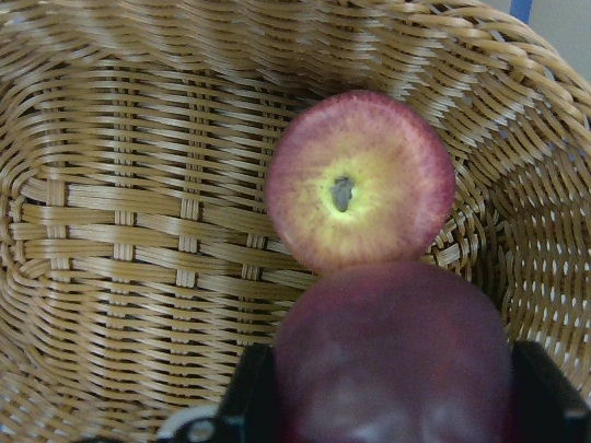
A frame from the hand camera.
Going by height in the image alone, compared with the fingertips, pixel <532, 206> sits higher.
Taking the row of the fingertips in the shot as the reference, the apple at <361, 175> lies above it.
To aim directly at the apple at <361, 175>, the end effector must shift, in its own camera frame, up.
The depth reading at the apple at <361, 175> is 6.9 in.
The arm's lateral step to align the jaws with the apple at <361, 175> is 0.3 in left.
